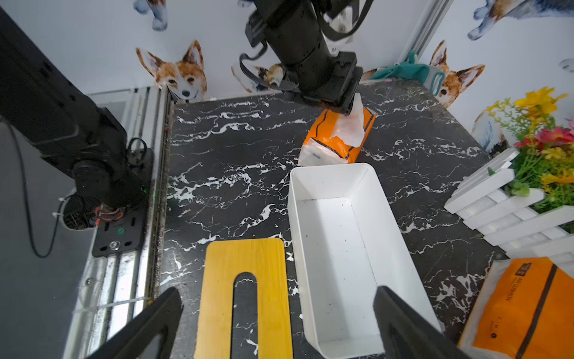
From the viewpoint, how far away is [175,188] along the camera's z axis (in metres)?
0.379

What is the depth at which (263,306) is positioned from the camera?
0.286 meters

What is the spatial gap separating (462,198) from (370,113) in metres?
0.214

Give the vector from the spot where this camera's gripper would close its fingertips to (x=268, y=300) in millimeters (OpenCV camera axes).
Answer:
(-15, 110, 195)

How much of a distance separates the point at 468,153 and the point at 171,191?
653 millimetres

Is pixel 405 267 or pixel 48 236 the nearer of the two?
pixel 405 267

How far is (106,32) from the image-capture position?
0.424 meters

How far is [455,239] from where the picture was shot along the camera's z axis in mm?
354

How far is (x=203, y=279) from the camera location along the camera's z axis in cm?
30.0

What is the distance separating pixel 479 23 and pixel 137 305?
2.800ft

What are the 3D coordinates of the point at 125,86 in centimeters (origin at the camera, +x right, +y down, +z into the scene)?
(-39.4, -23.0, 51.5)

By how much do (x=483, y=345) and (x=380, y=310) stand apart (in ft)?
0.903

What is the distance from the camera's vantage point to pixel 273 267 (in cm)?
31.4

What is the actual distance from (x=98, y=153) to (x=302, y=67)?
0.282 m

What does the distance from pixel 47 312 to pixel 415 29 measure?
0.954 m

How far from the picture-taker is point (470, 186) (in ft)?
1.137

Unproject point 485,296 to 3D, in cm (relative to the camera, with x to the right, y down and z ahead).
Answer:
(29.8, 15.3, 28.7)

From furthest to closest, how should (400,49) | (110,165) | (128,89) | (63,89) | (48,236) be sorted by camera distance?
(400,49), (128,89), (48,236), (110,165), (63,89)

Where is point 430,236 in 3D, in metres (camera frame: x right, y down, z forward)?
(0.270, 0.091, 0.356)

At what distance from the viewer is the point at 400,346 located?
0.081 metres

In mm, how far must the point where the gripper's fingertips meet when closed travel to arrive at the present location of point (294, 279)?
233

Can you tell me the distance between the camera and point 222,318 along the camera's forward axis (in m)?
0.277

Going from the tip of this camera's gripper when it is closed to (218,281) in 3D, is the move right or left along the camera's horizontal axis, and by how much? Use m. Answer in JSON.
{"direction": "left", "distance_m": 0.091}

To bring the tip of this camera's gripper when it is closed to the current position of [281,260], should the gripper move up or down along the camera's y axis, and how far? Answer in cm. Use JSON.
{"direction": "down", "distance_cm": 6.5}

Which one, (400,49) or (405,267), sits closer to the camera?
(405,267)

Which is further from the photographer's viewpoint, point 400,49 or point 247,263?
point 400,49

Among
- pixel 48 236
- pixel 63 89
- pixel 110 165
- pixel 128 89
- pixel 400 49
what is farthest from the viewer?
pixel 400 49
